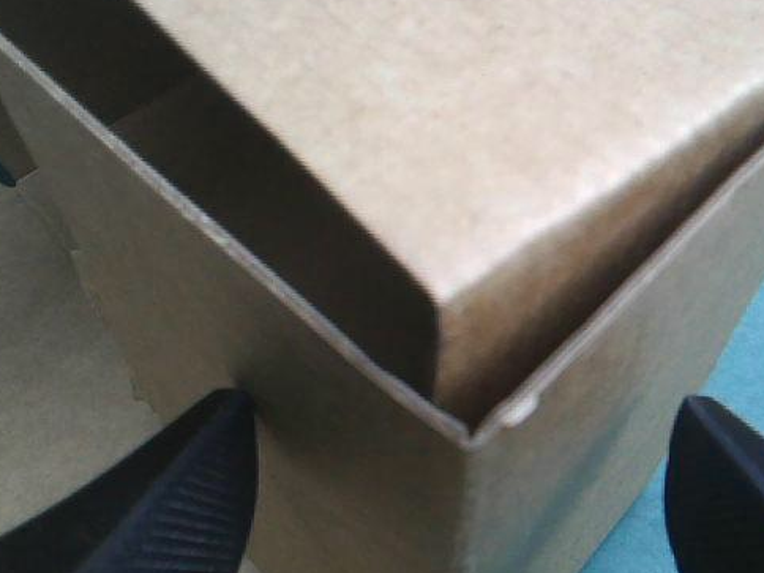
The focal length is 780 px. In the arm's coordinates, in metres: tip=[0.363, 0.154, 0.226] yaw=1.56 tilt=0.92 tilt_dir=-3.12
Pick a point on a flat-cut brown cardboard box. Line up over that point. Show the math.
Flat-cut brown cardboard box: pixel (422, 528)
Spot straight below the gripper: (462, 447)
Gap right in the picture ≈ -0.005 m
Gap up in the picture ≈ -0.015 m
Picture right, in the arm's axes = (cos(yaw), sin(yaw)) = (cos(1.56), sin(1.56)) = (0.011, 1.000)
Picture up, in the arm's axes = (-sin(yaw), cos(yaw)) = (-1.000, 0.011)
Move = gap right × picture right + gap up × picture up = -0.005 × (0.011, 1.000) + (-0.015) × (-1.000, 0.011) = (0.015, -0.005) m
New position = tip + move = (0.363, 0.154) + (0.015, -0.005) = (0.378, 0.149) m
Length of the move = √(0.015² + (-0.005)²) = 0.016 m
Lined up before the move (within 0.02 m)? 0.016 < 0.02, so yes
